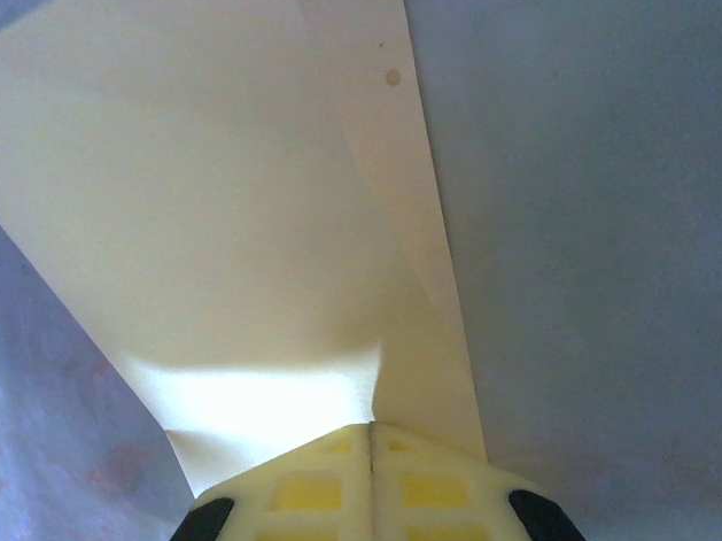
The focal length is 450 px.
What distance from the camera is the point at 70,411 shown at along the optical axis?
0.620 ft

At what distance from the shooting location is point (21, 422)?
9.15 inches

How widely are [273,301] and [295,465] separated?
0.123ft

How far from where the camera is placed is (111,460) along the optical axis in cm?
17.9

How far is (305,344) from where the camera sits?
98 mm

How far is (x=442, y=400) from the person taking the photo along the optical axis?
0.083 meters

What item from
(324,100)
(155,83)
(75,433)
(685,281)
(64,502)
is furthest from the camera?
(64,502)

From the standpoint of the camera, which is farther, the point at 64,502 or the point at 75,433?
the point at 64,502

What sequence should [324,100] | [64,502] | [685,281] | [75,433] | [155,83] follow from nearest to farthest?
[685,281], [324,100], [155,83], [75,433], [64,502]

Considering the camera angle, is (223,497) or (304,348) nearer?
(223,497)

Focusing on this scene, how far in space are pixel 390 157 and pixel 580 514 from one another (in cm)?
6.8

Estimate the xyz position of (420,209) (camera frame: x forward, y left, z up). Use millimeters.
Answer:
(75, -10, 10)

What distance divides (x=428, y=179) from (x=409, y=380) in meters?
0.038

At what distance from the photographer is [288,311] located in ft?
0.322

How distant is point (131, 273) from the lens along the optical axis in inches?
5.11

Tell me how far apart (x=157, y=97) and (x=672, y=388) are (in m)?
0.114

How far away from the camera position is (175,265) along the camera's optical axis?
0.116 meters

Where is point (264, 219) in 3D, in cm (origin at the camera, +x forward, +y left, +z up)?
(9.5, 2.0, 1.1)

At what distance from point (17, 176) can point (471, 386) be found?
16.8cm

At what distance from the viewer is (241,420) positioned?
12.0 cm

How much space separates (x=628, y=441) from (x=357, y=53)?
0.074 metres

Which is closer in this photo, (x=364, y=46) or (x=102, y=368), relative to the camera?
(x=364, y=46)

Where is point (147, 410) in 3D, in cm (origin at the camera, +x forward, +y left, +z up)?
(15.0, 7.2, -4.7)
